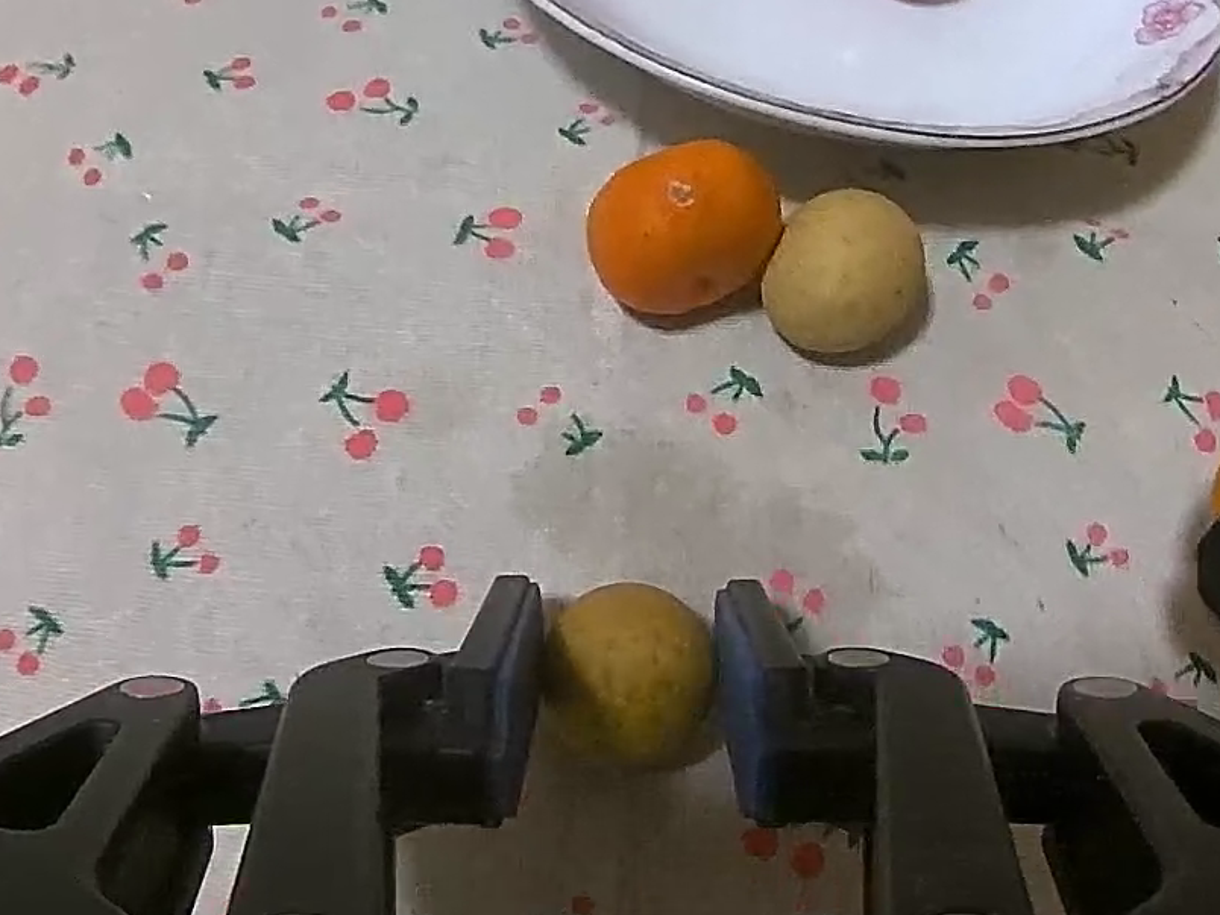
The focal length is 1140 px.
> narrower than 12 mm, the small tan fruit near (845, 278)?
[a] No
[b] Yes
a
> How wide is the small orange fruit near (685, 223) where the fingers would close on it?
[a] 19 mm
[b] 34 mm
b
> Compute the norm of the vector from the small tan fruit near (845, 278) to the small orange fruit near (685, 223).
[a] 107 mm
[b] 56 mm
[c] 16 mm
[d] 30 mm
d
